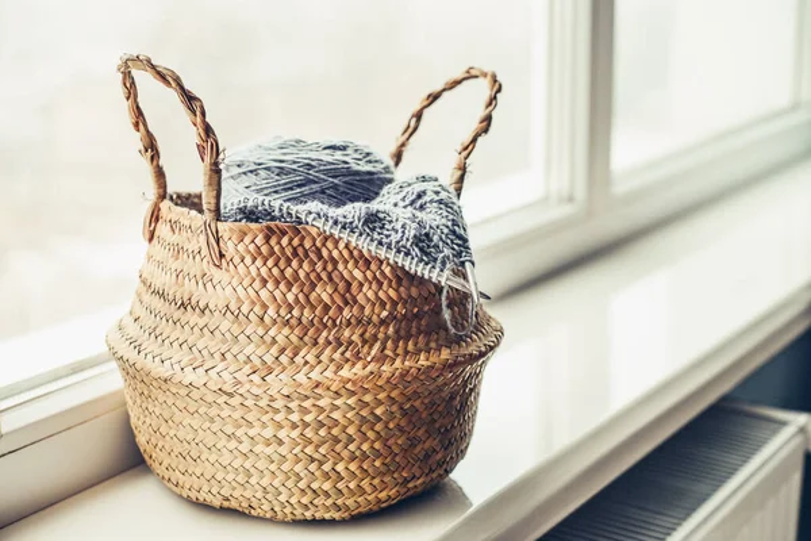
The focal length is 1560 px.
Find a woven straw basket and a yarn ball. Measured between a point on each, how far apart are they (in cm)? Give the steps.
Woven straw basket: at (289, 352), depth ≈ 102.5 cm
Yarn ball: at (306, 172), depth ≈ 108.6 cm
Difference in the image plane ≈ 12.2 cm
Depth difference = 108.6 − 102.5 = 6.1 cm
Total distance = √(difference in the image plane² + depth difference²) = √(12.2² + 6.1²) = 13.6 cm
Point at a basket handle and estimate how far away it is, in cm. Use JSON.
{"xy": [156, 154], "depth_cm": 110.3}
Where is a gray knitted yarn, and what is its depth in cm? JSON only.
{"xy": [350, 203], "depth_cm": 109.3}
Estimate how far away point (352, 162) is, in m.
1.105
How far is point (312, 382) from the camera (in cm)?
101.7
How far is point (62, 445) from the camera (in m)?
1.161
